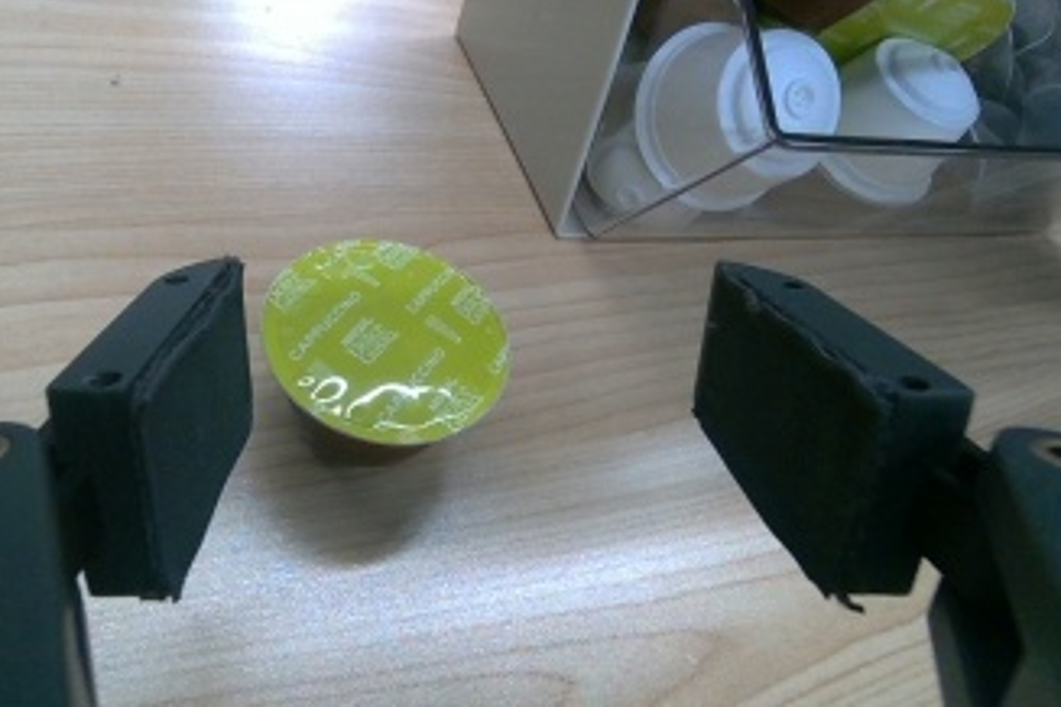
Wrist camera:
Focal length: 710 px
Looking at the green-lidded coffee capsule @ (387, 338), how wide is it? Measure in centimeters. 5.2 centimeters
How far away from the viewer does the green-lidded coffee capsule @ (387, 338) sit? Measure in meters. 0.147 meters
